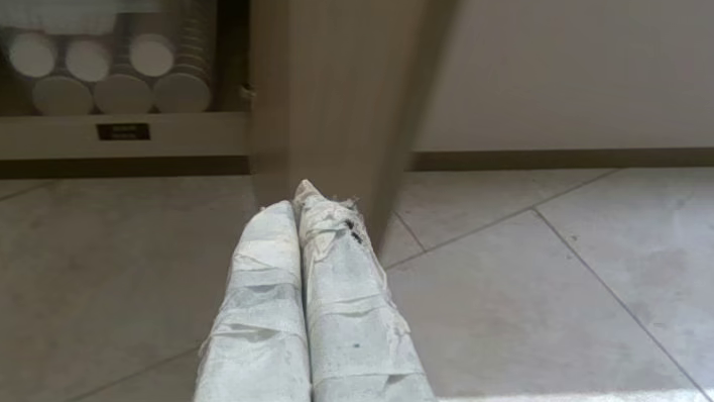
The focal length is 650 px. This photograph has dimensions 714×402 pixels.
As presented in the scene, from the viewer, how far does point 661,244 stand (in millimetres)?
995

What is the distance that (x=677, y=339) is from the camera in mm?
892

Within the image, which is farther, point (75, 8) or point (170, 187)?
point (170, 187)

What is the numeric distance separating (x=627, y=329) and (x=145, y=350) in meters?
0.618

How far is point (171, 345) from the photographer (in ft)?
2.512

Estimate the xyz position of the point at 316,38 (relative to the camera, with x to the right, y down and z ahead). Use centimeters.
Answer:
(-2.9, -10.6, 44.0)

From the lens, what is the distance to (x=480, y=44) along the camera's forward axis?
819mm

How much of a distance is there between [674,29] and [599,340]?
0.385 meters

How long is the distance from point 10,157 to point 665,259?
0.928 metres

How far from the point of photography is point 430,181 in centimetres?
100.6

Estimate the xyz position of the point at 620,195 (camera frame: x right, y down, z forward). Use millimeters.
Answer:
(384, -4, 1045)

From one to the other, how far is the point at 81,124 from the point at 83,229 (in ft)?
0.477

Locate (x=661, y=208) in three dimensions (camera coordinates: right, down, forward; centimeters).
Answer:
(43.8, 1.5, 103.9)

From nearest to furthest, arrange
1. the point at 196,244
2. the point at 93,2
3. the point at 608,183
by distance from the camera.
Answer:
the point at 93,2, the point at 196,244, the point at 608,183

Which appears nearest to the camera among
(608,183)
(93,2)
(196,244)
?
(93,2)

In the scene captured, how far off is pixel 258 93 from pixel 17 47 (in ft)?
1.052

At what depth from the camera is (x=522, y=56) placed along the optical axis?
2.773 ft

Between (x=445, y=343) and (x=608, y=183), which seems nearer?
(x=445, y=343)

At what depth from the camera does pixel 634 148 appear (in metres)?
1.036

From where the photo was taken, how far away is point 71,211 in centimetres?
87.5

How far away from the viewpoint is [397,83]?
298 mm

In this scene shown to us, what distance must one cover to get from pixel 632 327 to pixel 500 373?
0.652ft

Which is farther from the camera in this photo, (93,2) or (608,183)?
(608,183)
